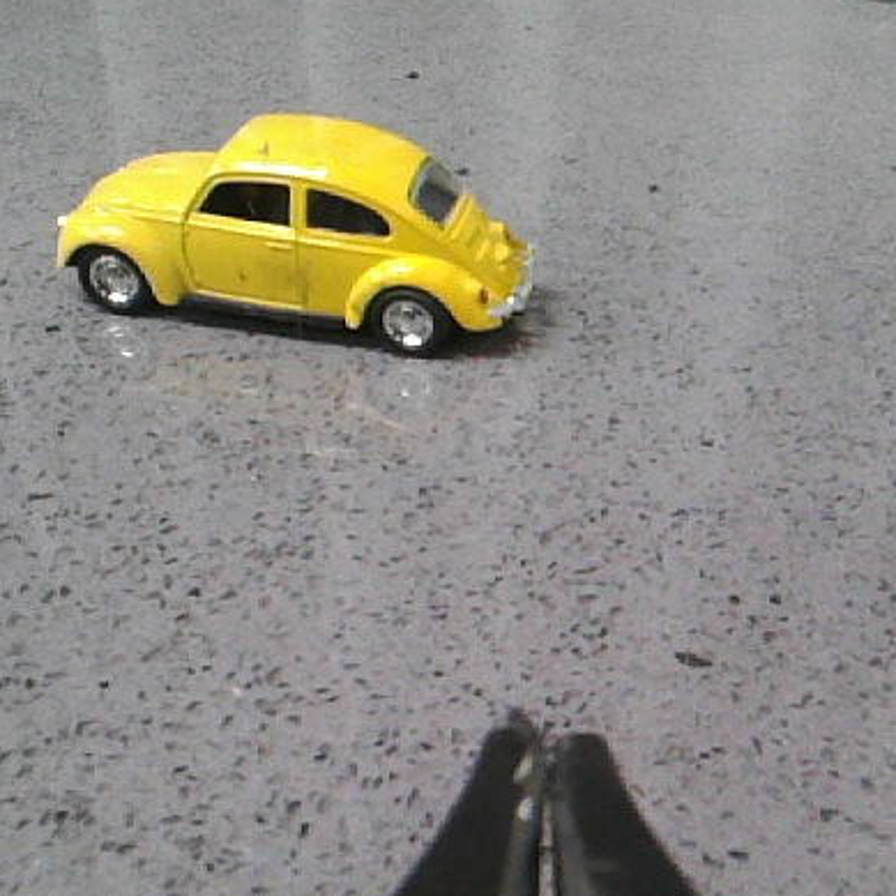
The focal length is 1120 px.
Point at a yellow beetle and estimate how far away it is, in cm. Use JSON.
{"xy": [298, 231], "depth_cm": 25.0}
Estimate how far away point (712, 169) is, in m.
0.371
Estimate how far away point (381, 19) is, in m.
0.476
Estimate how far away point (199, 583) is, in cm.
19.6
